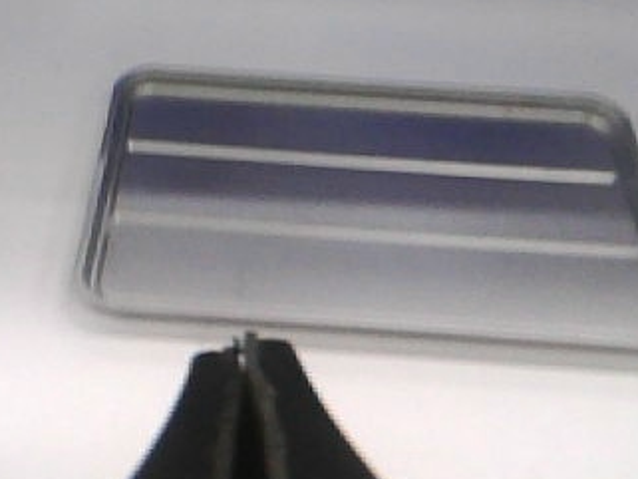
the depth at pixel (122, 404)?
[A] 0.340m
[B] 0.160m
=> [A]
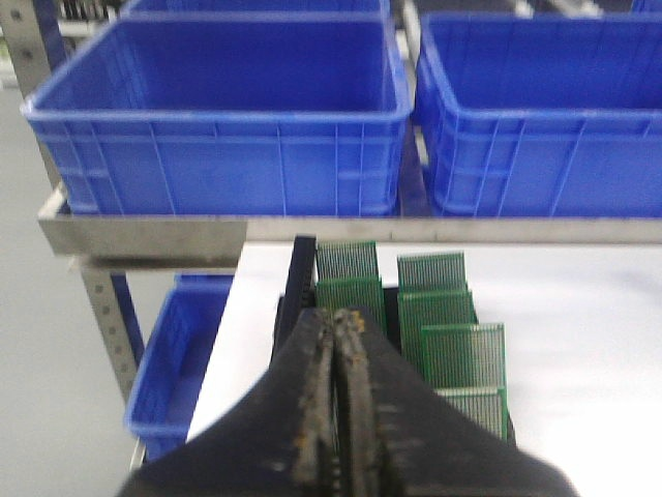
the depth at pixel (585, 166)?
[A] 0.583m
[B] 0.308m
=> [A]
